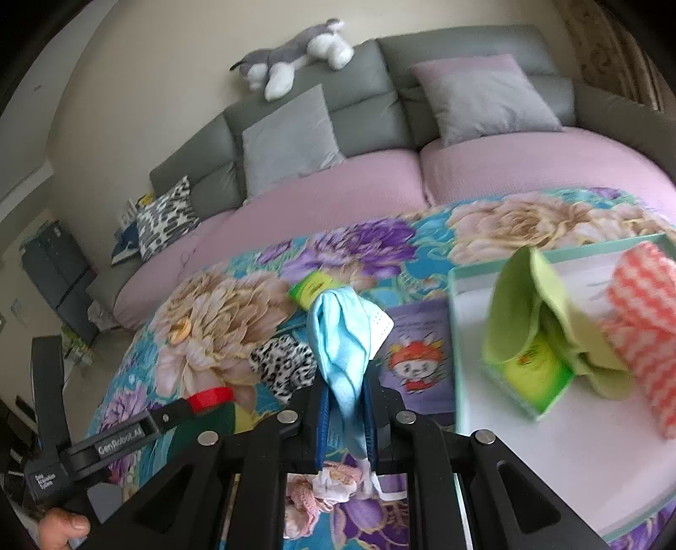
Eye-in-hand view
1. What's the depth of point x=208, y=112 in this frame, in m? Round it. Answer in a sentence.
In this image, the depth of point x=208, y=112 is roughly 1.06 m.
2. depth from camera for the pink crumpled cloth at pixel x=321, y=495
(in m) Round it. Answer in a sentence.
The pink crumpled cloth at pixel x=321, y=495 sits 0.12 m from the camera.
3. What's the z-distance of the leopard-print fabric scrunchie from the camera, in m? Round it. Answer in a sentence.
Seen from the camera, the leopard-print fabric scrunchie lies at a depth of 0.19 m.
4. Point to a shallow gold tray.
The camera can't see the shallow gold tray from here.
5. Give me the range from the camera to point x=330, y=354. (in m) Round it. Answer in a sentence.
Along the camera's viewing axis, point x=330, y=354 is 0.10 m out.
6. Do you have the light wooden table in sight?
No.
